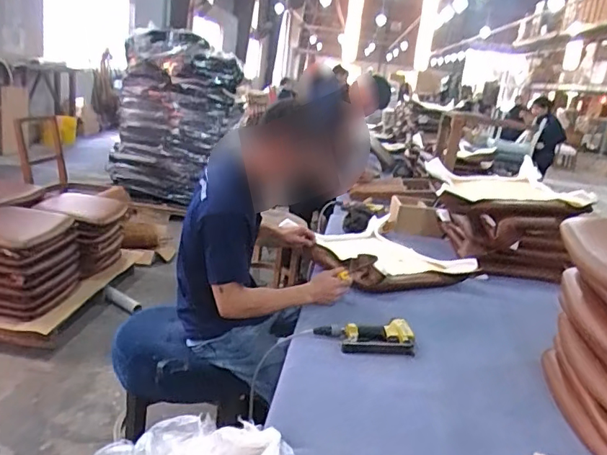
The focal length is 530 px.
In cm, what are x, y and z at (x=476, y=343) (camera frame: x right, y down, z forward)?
(45.3, 30.3, 138.6)

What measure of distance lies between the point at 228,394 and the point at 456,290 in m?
0.791

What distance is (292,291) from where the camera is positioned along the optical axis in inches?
58.26

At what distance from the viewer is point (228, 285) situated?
1394 millimetres

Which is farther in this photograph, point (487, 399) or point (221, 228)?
point (221, 228)

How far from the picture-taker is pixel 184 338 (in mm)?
1607

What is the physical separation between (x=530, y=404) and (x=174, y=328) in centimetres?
111.7

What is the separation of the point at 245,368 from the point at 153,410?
1.882ft

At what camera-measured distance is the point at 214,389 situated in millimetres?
1603

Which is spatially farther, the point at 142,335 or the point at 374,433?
the point at 142,335

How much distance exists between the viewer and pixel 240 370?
152.0cm

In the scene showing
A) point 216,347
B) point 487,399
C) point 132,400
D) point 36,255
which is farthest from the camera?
point 36,255

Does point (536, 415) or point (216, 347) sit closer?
point (536, 415)

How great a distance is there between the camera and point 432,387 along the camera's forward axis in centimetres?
118.0

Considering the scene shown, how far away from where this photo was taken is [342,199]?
2739 mm

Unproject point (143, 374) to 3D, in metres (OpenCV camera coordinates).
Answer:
(-0.479, 0.440, 1.585)

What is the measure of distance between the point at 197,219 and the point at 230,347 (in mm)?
394

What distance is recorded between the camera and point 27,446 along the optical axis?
2.027m

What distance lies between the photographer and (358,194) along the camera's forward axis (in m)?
2.740

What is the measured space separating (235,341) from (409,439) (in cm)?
65.9

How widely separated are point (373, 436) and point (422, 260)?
3.048 ft

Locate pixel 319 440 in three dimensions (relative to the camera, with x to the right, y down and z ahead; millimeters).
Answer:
(30, 401, 996)

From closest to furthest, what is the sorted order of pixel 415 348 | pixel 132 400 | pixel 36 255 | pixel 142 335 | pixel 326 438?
pixel 326 438
pixel 415 348
pixel 142 335
pixel 132 400
pixel 36 255
